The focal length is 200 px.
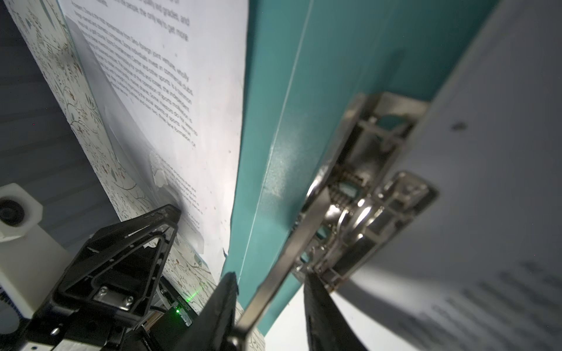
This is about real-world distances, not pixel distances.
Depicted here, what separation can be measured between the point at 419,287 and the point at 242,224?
88 millimetres

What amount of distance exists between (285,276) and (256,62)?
83mm

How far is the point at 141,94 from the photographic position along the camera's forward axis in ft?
0.434

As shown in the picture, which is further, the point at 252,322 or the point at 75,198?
the point at 75,198

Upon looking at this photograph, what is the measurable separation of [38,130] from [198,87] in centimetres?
53.8

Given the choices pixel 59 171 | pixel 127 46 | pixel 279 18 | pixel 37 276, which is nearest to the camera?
pixel 279 18

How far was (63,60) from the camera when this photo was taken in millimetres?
232

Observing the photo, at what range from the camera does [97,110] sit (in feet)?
0.753

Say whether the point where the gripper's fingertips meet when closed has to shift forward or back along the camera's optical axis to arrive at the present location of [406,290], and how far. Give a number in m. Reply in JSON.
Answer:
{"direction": "back", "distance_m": 0.024}

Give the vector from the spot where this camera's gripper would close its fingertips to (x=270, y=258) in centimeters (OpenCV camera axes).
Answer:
(0.1, -0.1, 2.5)

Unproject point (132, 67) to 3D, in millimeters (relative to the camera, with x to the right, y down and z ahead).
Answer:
(-87, -61, 124)

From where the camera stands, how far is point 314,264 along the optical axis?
0.093 meters

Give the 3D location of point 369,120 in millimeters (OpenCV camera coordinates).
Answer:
(27, -13, 55)

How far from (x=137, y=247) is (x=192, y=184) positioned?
0.068 m

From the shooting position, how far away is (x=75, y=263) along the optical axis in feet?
0.525

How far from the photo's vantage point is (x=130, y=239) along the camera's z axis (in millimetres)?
156

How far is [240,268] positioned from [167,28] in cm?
14.8

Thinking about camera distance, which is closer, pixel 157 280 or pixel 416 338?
pixel 416 338

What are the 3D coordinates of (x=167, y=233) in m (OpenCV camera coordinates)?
(-0.087, 0.049, 0.166)

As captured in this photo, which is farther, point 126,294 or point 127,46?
point 126,294

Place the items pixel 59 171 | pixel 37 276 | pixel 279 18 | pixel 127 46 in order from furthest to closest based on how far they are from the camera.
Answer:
1. pixel 59 171
2. pixel 37 276
3. pixel 127 46
4. pixel 279 18

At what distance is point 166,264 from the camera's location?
1.163 feet

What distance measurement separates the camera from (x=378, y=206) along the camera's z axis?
6.4cm

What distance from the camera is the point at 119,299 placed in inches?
6.09

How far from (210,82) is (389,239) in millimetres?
89

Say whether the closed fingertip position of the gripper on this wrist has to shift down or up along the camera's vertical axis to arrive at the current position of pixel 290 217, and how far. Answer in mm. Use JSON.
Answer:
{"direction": "up", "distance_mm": 30}

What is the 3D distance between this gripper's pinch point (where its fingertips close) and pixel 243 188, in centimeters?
4.5
